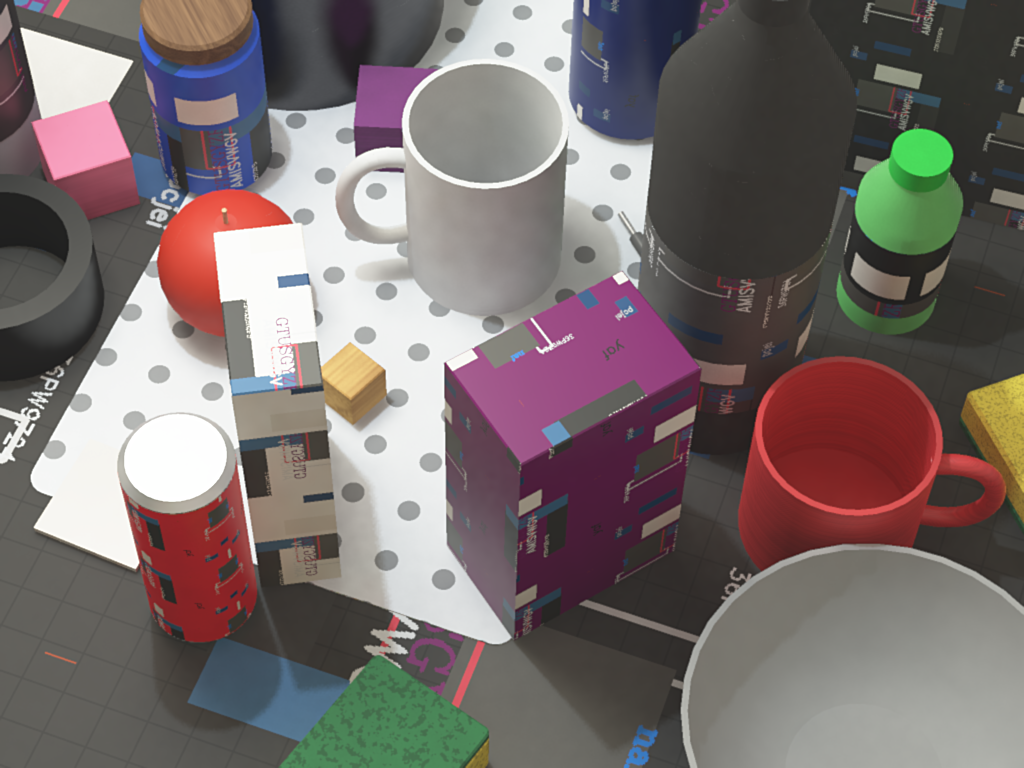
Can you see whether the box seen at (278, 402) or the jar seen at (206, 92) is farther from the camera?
jar

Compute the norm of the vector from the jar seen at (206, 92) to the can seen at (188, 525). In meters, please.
0.27

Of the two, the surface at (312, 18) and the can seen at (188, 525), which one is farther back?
surface at (312, 18)

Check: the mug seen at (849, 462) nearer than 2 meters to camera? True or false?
True.

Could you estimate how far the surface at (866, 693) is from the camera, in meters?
1.13

